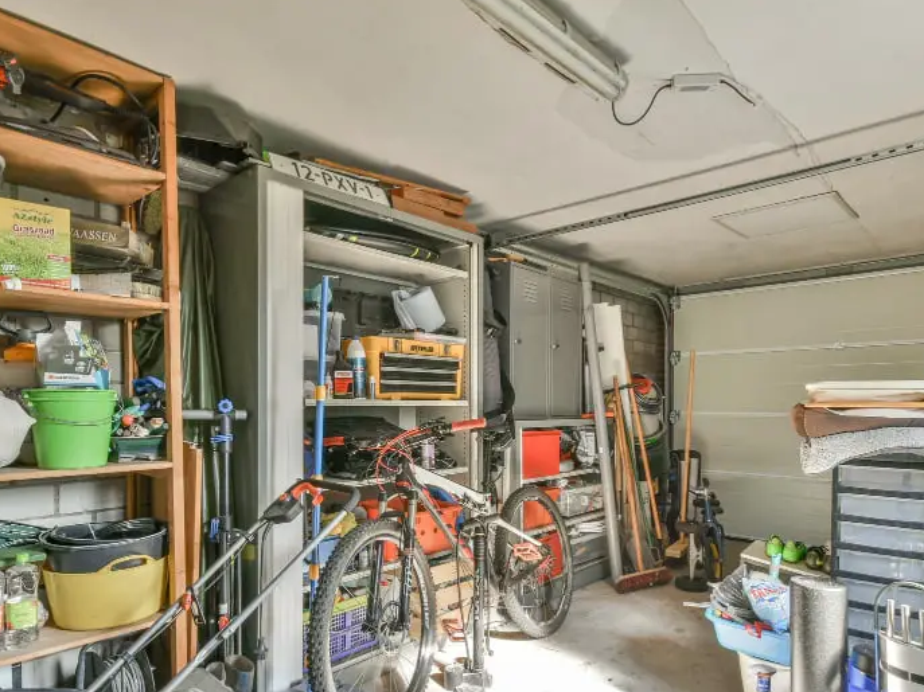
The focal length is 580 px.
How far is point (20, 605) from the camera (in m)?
1.602
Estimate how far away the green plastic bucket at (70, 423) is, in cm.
161.0
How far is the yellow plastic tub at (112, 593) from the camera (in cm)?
165.7
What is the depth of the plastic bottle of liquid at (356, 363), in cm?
254.9
